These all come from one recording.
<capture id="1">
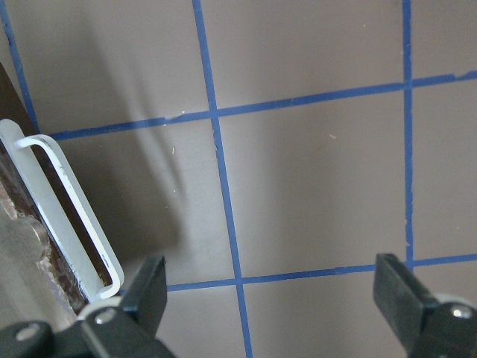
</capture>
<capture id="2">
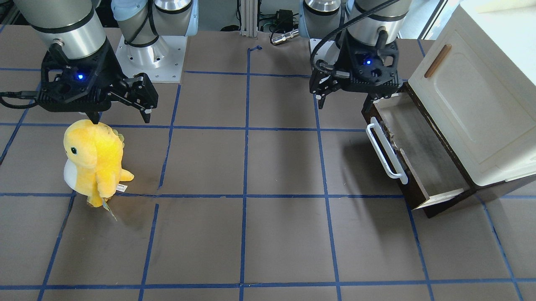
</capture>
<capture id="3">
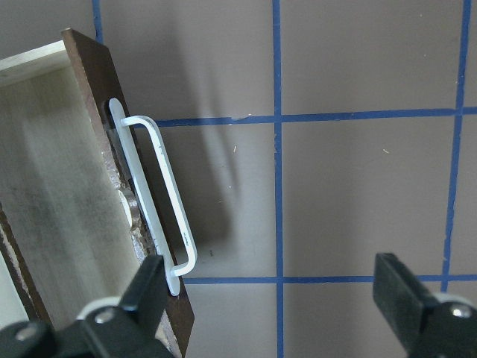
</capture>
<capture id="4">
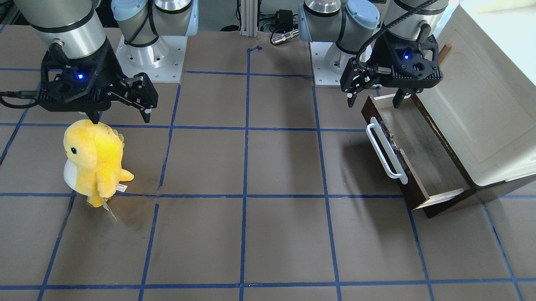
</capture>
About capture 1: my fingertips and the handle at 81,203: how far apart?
21.6 cm.

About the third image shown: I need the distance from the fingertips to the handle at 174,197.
19.7 cm.

